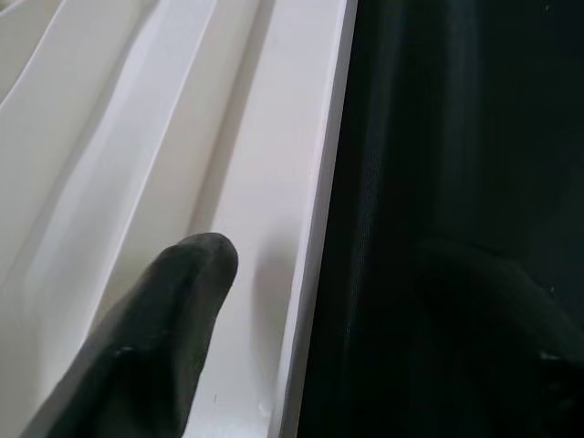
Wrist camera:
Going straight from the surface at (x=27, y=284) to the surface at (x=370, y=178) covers 15.8 centimeters.
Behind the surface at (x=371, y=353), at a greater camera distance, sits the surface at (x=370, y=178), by 3.5 centimeters.
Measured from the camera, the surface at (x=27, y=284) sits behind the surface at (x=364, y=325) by 5.6 centimeters.
